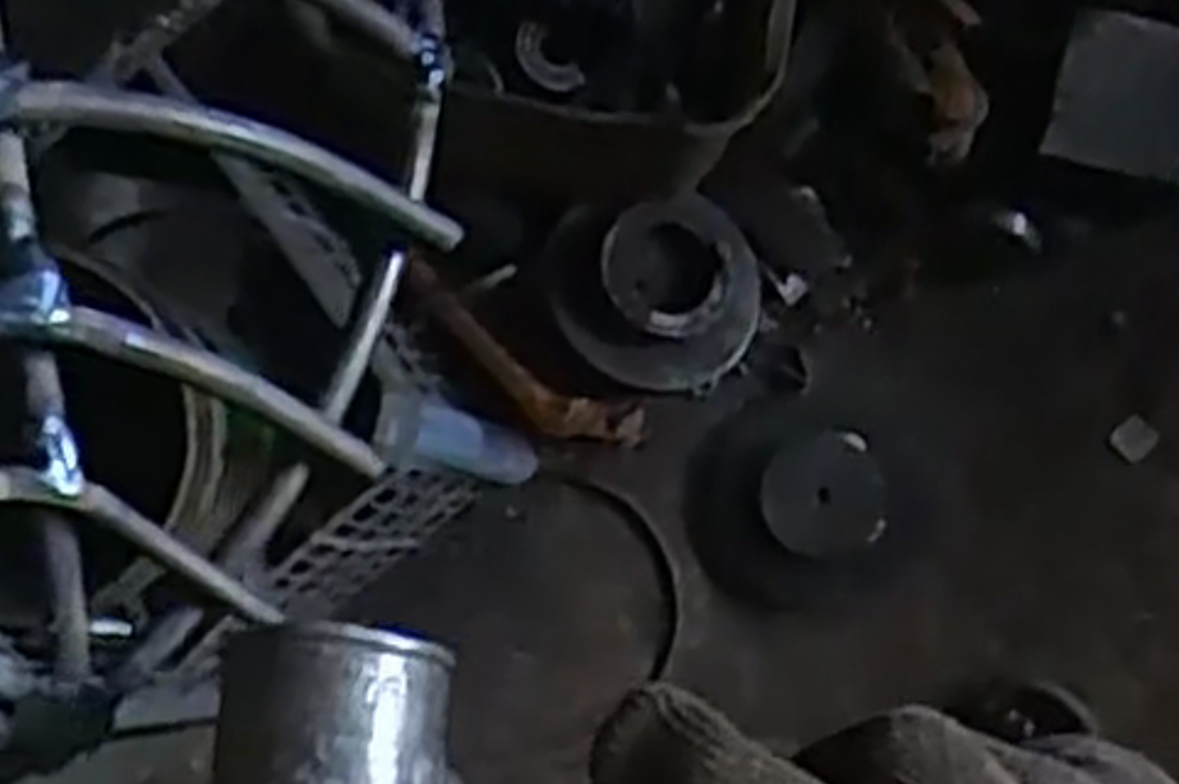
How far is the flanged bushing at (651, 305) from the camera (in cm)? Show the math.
Endpoints: (544, 289), (761, 289)
Actual span ≈ 13.3 cm
Apparent span = 761 − 544 = 217 px
Focal length ≈ 1700 px
Distance = focal length × actual span ÷ apparent span = 1700 × 13.3 ÷ 217 = 104.2 cm
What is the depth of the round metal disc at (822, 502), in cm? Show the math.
Endpoints: (756, 494), (888, 494)
Actual span ≈ 8.8 cm
Apparent span = 888 − 756 = 132 px
Distance = focal length × actual span ÷ apparent span = 1700 × 8.8 ÷ 132 = 113.3 cm
